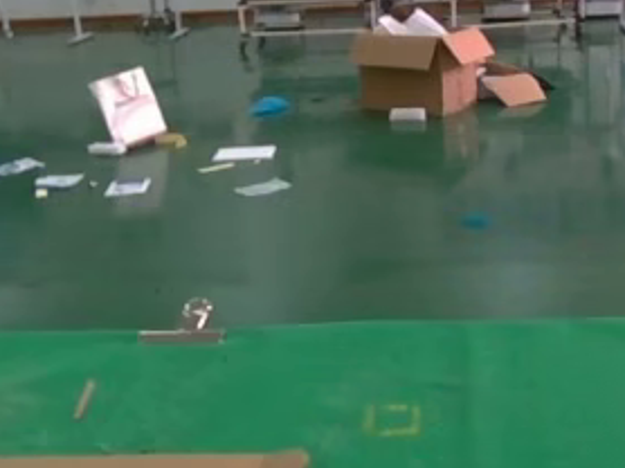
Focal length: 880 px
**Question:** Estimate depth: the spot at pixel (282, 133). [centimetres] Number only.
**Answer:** 453.7

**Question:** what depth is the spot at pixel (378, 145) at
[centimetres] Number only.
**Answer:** 426.2

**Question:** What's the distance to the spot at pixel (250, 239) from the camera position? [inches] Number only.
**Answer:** 128.2

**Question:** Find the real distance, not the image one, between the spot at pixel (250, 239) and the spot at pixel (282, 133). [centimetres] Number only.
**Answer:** 138.7

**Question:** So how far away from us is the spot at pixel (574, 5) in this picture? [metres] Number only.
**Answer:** 6.402

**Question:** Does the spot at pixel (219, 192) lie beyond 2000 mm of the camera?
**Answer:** Yes.

